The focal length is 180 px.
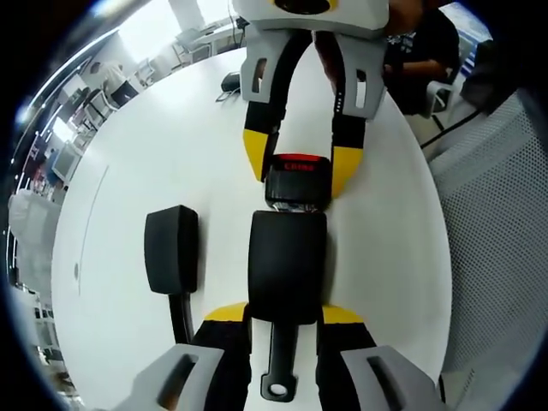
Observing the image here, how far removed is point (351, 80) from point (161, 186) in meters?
0.218

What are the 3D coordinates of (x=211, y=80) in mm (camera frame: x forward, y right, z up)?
(264, -140, 271)

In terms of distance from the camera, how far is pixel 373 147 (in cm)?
16.1

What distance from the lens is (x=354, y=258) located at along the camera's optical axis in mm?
130

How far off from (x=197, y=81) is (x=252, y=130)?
12.47 inches

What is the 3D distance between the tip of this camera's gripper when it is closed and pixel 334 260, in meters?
0.048

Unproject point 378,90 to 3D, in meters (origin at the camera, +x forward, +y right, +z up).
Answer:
(0.084, 0.064, 0.083)

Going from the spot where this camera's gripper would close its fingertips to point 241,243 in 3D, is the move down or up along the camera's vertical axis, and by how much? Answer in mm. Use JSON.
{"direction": "up", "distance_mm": 37}

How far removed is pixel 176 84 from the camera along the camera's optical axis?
0.303 m

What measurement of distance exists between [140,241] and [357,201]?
0.755 feet

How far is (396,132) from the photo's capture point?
166 millimetres

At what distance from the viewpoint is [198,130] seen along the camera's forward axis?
205 millimetres

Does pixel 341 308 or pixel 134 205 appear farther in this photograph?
pixel 134 205

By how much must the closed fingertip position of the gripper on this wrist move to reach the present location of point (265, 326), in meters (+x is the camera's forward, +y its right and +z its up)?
(0.005, -0.016, -0.025)

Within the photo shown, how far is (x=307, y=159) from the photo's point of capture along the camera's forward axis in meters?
0.139

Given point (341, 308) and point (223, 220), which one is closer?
point (341, 308)

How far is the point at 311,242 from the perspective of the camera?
0.105m

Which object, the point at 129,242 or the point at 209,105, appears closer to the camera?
the point at 129,242

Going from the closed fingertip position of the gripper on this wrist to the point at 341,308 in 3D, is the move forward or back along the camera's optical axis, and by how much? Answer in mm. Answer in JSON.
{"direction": "back", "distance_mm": 25}

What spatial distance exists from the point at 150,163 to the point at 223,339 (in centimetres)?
24.9

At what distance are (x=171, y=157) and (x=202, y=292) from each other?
0.171m

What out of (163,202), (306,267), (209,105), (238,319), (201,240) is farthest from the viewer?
(209,105)

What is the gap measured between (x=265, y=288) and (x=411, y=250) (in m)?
0.123

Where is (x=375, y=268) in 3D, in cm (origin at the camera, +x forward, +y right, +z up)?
(12.5, 7.3, -4.0)

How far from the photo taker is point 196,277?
0.139 metres

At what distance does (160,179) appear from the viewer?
0.186 meters

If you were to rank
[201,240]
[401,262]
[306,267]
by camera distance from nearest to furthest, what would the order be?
[306,267] → [401,262] → [201,240]
